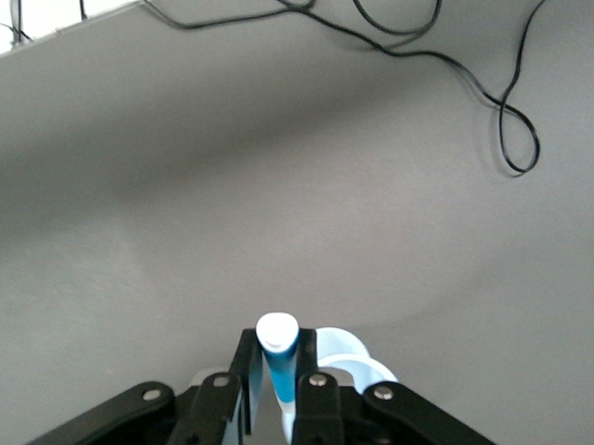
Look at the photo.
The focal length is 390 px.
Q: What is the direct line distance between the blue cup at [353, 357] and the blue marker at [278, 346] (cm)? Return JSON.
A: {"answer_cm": 16}
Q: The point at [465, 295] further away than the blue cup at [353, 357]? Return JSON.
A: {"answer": true}
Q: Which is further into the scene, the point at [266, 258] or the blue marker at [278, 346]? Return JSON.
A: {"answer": "point at [266, 258]"}
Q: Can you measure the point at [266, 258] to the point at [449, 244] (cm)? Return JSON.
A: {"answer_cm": 18}
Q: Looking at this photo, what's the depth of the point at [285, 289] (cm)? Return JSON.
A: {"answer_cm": 38}
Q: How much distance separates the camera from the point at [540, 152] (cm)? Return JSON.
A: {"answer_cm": 39}
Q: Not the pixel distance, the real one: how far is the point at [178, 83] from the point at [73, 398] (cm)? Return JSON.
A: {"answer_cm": 33}
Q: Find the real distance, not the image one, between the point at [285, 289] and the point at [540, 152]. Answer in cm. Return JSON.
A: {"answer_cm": 29}
